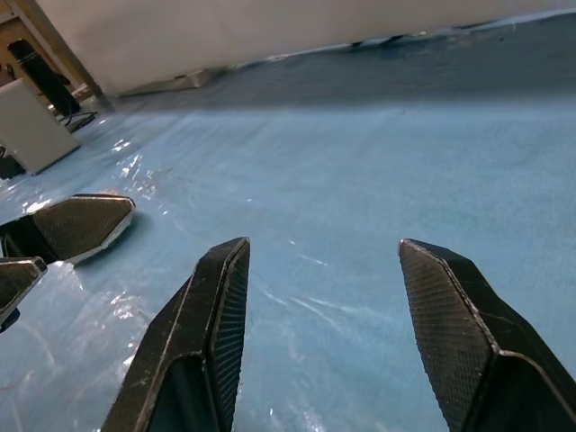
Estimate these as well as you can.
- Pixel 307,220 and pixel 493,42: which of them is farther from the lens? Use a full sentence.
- Comparing how far pixel 307,220 and pixel 493,42 are from the camera, the farther is pixel 493,42.
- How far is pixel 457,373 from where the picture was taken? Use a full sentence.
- The camera is separated from pixel 457,373 by 2.8 inches.
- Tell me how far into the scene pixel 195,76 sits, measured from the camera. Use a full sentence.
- The camera's distance to pixel 195,76 comes out to 34.9 inches.
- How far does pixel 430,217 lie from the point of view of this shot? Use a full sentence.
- Pixel 430,217 appears at a camera distance of 9.6 inches.
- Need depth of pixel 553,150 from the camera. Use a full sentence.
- The distance from the camera to pixel 553,150 is 9.8 inches.
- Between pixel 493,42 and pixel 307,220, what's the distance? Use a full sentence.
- The segment joining pixel 493,42 and pixel 307,220 has a length of 13.8 inches.
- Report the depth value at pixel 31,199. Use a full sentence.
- The camera is separated from pixel 31,199 by 25.8 inches.
